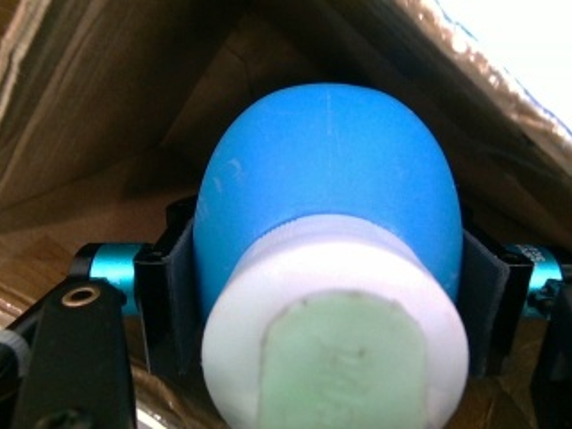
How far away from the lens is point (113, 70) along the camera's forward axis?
0.336 ft

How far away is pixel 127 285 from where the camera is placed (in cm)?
8.2

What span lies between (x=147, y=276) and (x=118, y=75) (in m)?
0.06

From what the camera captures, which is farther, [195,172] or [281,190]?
[195,172]

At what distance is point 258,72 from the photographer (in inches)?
8.39

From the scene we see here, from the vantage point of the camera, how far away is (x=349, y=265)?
6.0cm

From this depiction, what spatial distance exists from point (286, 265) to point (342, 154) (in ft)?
0.12

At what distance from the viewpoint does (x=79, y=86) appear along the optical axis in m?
0.09

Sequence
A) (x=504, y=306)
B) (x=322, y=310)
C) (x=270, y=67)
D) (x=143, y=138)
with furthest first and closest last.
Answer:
(x=270, y=67) → (x=143, y=138) → (x=504, y=306) → (x=322, y=310)

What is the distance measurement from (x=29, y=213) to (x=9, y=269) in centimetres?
3.6

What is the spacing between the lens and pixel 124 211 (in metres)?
0.14

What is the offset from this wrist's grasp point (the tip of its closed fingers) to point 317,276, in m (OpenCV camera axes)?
(-0.003, 0.002, -0.054)

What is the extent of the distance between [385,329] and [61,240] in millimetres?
72

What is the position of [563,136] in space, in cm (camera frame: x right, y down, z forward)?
(4.9, -1.4, 6.8)

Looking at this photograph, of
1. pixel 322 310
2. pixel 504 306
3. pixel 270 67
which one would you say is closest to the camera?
pixel 322 310

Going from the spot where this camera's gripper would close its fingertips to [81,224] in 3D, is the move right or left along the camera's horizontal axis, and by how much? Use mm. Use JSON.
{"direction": "left", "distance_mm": 71}

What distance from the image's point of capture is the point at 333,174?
0.274 ft

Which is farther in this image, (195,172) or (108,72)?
(195,172)

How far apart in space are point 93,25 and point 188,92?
0.13 meters

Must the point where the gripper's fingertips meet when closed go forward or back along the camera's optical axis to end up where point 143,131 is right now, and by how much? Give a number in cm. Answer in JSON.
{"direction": "forward", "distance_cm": 6.0}

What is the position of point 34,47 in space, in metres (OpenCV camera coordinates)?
(-0.043, -0.028, 0.065)

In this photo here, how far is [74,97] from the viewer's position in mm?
91

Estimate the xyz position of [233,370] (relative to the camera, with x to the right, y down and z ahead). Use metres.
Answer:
(-0.009, 0.025, 0.063)

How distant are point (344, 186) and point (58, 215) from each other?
8.3cm

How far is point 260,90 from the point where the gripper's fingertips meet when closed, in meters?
0.13

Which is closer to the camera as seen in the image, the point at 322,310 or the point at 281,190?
the point at 322,310

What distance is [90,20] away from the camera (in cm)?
7.6
